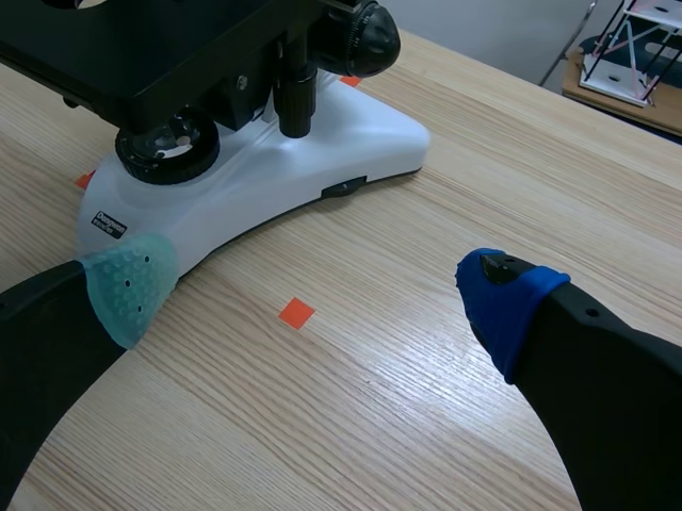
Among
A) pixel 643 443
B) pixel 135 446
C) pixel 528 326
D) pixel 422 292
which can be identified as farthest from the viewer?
pixel 422 292

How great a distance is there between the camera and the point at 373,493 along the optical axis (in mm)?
251

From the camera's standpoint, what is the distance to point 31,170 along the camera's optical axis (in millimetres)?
353

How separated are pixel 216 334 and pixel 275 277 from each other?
0.198ft

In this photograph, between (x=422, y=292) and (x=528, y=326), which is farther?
(x=422, y=292)

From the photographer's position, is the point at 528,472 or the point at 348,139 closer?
the point at 528,472

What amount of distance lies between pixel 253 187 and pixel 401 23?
4.285 feet

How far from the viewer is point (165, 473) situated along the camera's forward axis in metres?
0.246

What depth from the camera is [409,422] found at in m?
0.275

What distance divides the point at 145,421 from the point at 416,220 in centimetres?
25.1

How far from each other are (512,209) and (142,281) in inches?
13.56

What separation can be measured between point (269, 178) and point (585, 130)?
1.177 ft

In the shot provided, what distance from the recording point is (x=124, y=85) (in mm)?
149

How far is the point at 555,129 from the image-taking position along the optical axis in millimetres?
446

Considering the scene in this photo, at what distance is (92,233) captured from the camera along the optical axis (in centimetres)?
26.6

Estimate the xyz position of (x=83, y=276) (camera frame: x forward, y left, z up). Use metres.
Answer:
(0.090, 0.057, -0.005)

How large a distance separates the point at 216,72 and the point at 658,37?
48.48 inches

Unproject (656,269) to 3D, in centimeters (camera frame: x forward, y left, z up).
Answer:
(35.9, -27.0, -1.4)

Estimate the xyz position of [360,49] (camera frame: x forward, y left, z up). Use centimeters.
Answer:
(24.6, -0.8, 12.1)

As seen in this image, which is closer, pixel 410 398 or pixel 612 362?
pixel 612 362

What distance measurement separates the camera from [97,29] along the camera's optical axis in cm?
16.2

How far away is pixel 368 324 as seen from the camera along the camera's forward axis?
0.308 meters

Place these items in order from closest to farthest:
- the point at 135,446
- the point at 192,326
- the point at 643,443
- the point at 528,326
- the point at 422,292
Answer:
the point at 643,443
the point at 528,326
the point at 135,446
the point at 192,326
the point at 422,292
